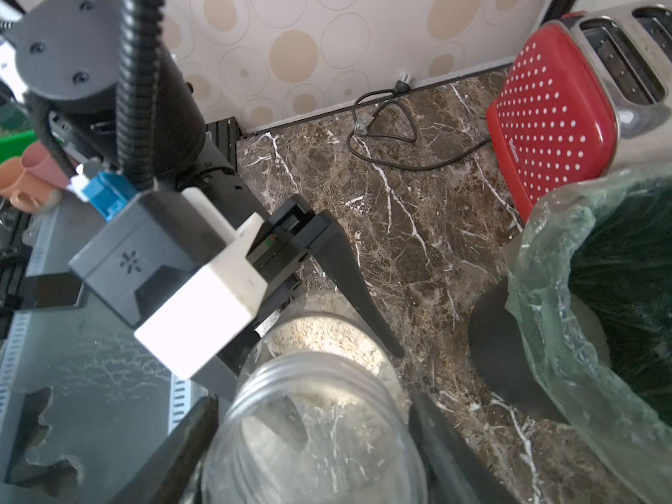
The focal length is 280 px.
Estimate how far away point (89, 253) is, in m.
0.075
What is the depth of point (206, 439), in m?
0.085
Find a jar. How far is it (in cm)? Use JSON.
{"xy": [312, 442], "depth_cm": 9.2}
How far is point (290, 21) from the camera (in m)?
0.540
